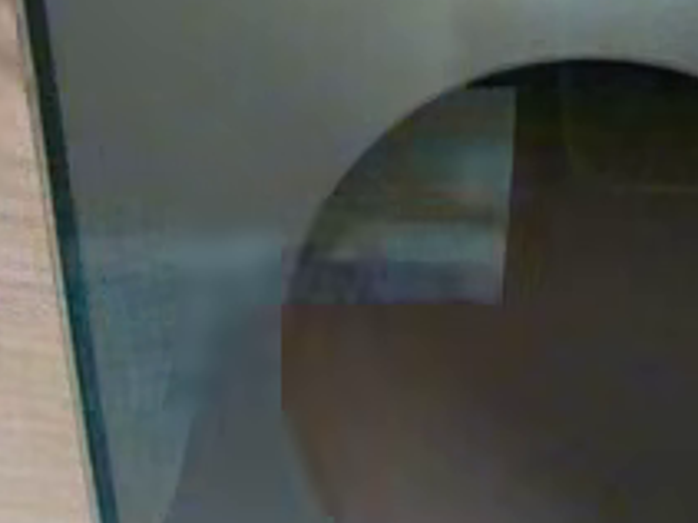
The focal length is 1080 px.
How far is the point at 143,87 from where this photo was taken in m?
0.08

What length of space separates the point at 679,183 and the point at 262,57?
30 millimetres

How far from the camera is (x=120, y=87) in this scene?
0.08 meters

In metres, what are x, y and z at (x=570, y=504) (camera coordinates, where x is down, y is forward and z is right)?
(0.019, 0.080, 0.017)

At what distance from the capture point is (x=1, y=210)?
0.921 ft

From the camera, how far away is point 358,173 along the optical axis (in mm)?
80

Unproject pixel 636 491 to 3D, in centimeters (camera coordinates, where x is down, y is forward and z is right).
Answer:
(1.7, 7.9, 2.2)

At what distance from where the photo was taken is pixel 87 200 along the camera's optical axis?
0.278 ft

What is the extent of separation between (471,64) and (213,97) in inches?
0.72

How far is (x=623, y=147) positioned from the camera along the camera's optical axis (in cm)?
7.4

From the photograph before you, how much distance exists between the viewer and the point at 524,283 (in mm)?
78

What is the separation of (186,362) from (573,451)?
3.0 cm

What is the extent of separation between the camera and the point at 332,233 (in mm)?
81

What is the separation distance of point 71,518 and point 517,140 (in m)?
0.26

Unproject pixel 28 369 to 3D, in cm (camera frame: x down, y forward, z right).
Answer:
(2.8, 29.1, -7.7)

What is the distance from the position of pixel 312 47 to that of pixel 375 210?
0.01 m

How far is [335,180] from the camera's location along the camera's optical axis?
8.0cm
